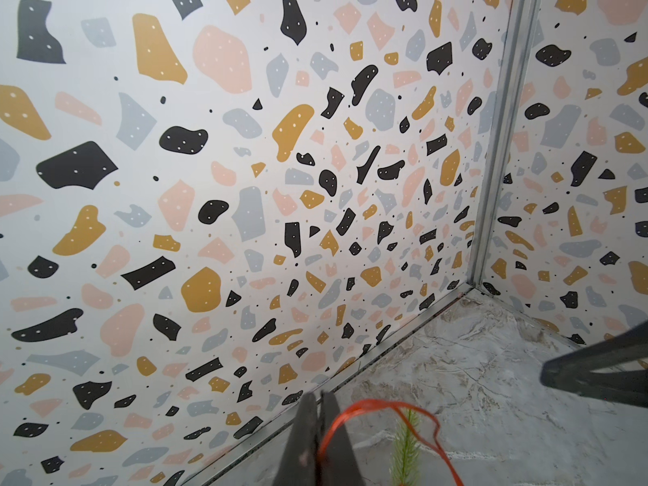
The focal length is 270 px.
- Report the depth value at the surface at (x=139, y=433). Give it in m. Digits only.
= 0.411
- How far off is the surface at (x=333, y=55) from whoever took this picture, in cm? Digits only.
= 35.6
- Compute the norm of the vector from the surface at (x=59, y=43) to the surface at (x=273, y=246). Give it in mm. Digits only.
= 283
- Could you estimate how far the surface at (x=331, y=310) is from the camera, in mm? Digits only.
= 537
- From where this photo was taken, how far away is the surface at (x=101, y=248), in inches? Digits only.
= 11.8
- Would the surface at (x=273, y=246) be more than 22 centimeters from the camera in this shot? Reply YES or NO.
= YES.
